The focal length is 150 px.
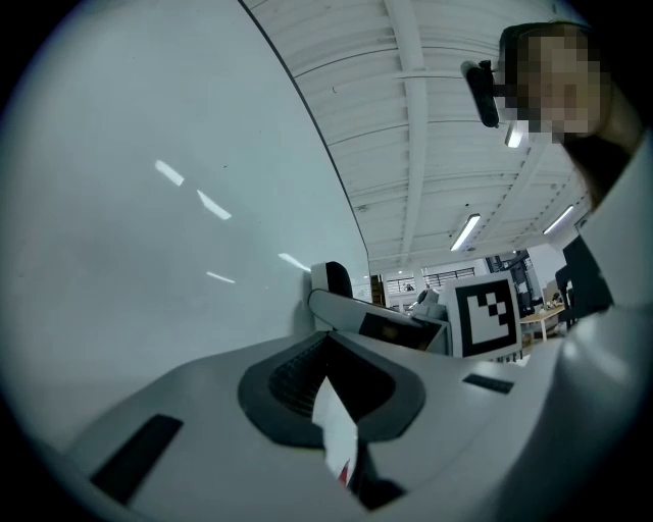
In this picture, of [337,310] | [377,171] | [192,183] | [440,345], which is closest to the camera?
[192,183]

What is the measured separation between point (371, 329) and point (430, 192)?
228.0 cm

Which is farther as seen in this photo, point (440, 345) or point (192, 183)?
point (440, 345)

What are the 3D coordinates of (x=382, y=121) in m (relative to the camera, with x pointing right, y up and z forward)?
(0.485, 1.236, 1.048)

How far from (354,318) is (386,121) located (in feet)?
5.428

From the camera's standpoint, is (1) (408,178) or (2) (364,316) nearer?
(2) (364,316)

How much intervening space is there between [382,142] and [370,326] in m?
1.706

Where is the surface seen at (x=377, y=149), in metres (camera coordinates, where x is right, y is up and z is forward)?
(0.495, 1.115, 1.304)

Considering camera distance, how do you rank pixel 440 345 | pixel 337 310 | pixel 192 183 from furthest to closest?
pixel 337 310 > pixel 440 345 > pixel 192 183

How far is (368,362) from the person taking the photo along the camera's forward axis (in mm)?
65

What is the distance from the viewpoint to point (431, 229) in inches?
96.16

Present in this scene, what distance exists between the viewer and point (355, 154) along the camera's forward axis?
136.7cm

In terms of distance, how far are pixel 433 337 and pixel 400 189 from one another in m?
2.077

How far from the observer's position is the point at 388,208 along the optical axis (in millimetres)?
2060

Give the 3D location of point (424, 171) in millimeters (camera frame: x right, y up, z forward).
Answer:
(1131, 1034, 1467)

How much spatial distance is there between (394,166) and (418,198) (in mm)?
649

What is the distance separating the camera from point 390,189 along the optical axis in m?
1.754

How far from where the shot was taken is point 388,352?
7.1 centimetres

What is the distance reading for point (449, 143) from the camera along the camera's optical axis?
1.100 m

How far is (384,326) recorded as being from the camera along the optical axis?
12.6cm

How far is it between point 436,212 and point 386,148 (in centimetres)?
140.3

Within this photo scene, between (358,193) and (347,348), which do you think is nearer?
(347,348)

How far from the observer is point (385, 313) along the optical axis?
0.127m
